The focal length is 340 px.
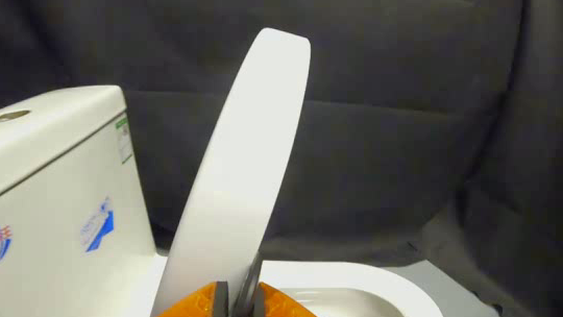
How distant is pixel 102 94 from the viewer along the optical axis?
35.3 cm

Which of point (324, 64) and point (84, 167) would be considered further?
point (324, 64)

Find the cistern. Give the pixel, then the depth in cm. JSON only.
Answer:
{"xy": [10, 217], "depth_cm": 19.4}

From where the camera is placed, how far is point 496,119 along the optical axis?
884mm

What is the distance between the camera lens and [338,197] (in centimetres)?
91.2

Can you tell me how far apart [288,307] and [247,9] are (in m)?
0.714

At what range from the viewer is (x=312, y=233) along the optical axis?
0.962 metres

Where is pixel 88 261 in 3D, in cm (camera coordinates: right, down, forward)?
(-19.6, 12.6, 29.9)

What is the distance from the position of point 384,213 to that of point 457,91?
44.7cm

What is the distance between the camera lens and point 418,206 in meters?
0.986

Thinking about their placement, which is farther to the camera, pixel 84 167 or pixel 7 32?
pixel 7 32

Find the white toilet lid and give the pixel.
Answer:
[242,173]

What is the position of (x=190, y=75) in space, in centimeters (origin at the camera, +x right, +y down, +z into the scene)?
(-20.2, -21.4, 72.6)

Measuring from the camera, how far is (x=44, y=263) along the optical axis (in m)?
0.230

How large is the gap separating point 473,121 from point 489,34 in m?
0.288

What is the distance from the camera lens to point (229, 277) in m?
0.139

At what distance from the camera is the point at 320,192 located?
0.897 meters

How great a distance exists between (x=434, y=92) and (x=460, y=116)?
12.7 centimetres
